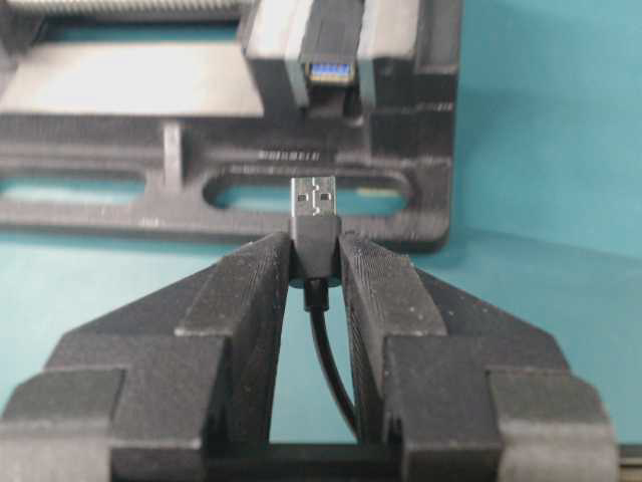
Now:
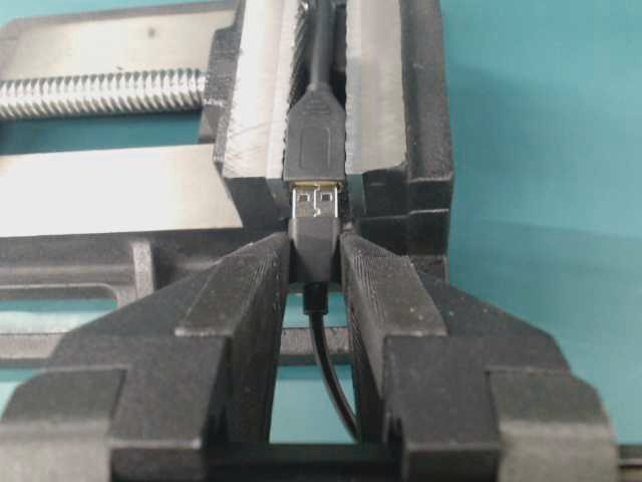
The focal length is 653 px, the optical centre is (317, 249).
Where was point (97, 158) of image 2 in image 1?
[138, 51]
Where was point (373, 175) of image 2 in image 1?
[383, 62]
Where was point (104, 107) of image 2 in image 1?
[148, 8]
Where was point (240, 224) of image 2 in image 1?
[261, 111]
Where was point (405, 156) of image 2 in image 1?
[414, 43]
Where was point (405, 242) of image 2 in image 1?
[413, 140]
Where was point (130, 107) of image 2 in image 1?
[174, 8]
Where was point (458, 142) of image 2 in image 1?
[477, 67]
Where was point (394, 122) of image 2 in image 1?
[407, 16]
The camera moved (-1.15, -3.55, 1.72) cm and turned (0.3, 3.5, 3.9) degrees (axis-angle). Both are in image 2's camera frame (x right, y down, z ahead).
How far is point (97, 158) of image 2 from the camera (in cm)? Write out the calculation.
Match in image 1: (138, 51)
Lens distortion: small
Corrected for the turn = (138, 51) rotated by (-0.3, -3.5, -3.9) degrees = (81, 65)
Shift in y = 65 − 158 = -93 px
Pixels from centre = 65 − 249 = -184 px
Depth = (focal length × move down − pixels from centre × move ahead) / shift = (653 × (-3.55) − (-184) × 1.72) / (-93) = (-2318.15 − (-316.48)) / (-93) = -2001.67 / (-93) = 21.5 cm
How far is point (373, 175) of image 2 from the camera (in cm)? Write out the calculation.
Match in image 1: (383, 62)
Lens distortion: small
Corrected for the turn = (383, 62) rotated by (-0.3, -3.5, -3.9) degrees = (330, 64)
Shift in y = 64 − 175 = -111 px
Pixels from centre = 64 − 249 = -185 px
Depth = (focal length × move down − pixels from centre × move ahead) / shift = (653 × (-3.55) − (-185) × 1.72) / (-111) = (-2318.15 − (-318.2)) / (-111) = -1999.95 / (-111) = 18.0 cm
